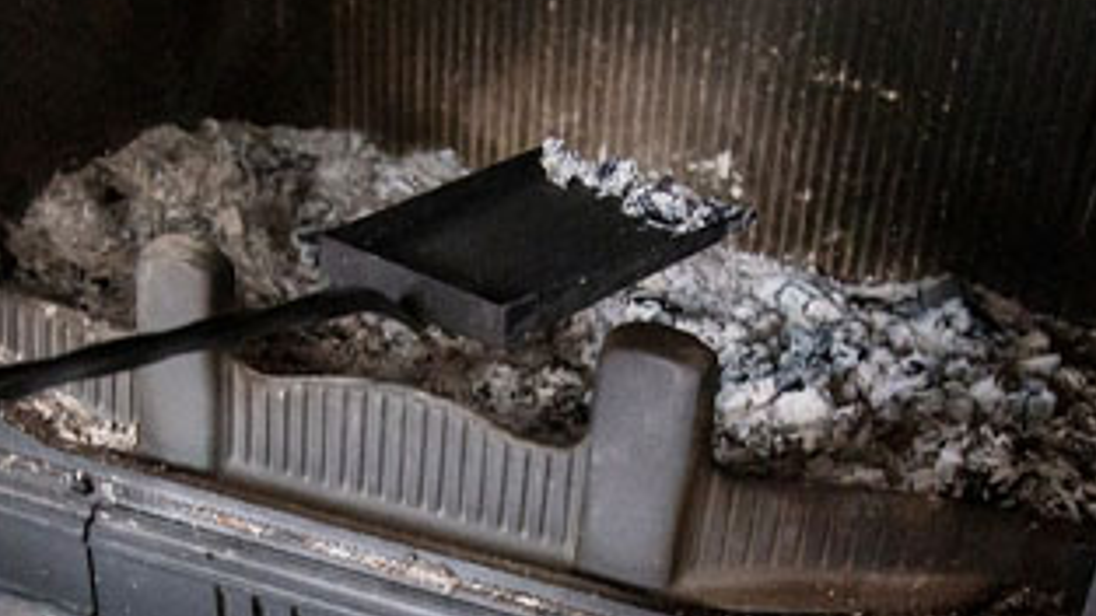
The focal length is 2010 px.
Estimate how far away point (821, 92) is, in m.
0.845
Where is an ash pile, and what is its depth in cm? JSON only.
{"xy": [751, 313], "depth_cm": 83.5}
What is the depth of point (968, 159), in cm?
82.9
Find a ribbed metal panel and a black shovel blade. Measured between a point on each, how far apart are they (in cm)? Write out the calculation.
Ribbed metal panel: pixel (863, 551), depth ≈ 69.3 cm
Black shovel blade: pixel (509, 250), depth ≈ 76.1 cm
Gap in the image plane ≈ 16.7 cm
Depth gap = 76.1 - 69.3 = 6.8 cm
Total distance = √(gap in the image plane² + depth gap²) = √(16.7² + 6.8²) = 18.0 cm
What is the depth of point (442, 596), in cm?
73.8
